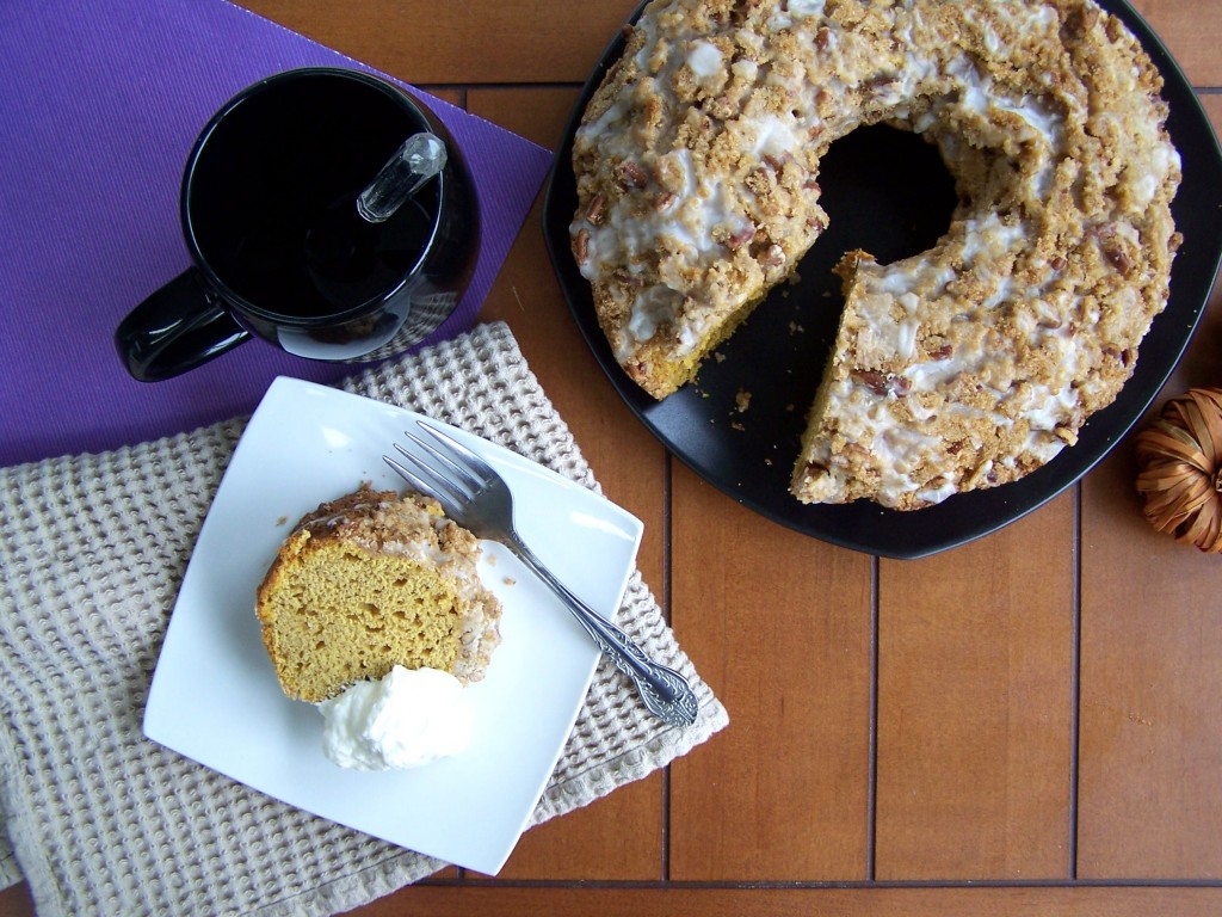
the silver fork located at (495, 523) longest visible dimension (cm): 18
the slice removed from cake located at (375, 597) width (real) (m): 0.09
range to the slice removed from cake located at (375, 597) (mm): 598
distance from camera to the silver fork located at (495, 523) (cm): 61
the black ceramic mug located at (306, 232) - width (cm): 12
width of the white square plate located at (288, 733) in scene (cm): 18
